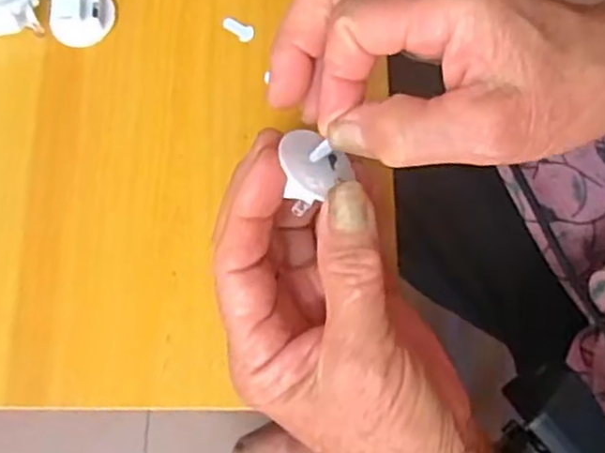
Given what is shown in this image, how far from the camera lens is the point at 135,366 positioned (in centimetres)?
32.2

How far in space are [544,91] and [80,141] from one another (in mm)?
217

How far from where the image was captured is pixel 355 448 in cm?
26.0

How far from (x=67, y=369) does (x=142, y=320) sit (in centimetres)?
3.7

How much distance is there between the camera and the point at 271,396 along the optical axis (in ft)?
0.885

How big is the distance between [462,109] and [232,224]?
0.093 m

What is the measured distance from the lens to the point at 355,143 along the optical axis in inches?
10.25

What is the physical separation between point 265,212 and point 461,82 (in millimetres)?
84

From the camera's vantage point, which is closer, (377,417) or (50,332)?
(377,417)

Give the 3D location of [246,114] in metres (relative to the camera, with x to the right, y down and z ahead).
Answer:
(-0.028, -0.055, 0.344)

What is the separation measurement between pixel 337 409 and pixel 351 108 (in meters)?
0.105

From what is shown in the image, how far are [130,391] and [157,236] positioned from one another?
0.219 ft

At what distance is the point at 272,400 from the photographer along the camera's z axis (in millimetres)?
270

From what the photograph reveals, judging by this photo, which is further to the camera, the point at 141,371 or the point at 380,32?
the point at 141,371

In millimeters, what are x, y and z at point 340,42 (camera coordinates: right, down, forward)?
(14, -66, 249)

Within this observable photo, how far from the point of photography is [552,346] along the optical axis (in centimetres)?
44.7

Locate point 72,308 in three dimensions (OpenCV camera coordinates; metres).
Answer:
(-0.103, 0.035, 0.325)

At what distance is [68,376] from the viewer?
1.049ft

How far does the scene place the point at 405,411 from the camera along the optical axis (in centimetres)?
25.7

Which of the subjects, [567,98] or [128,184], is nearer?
[567,98]

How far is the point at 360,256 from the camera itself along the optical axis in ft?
0.834
